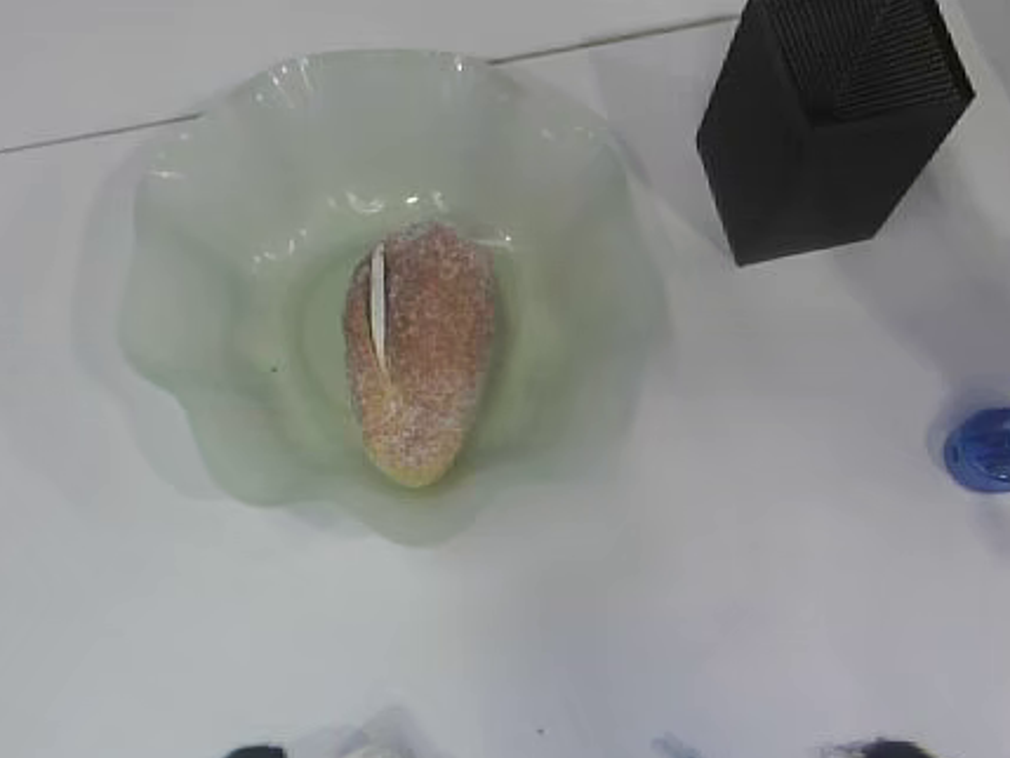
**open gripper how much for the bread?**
56 mm

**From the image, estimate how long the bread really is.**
109 mm

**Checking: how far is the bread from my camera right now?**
453 mm

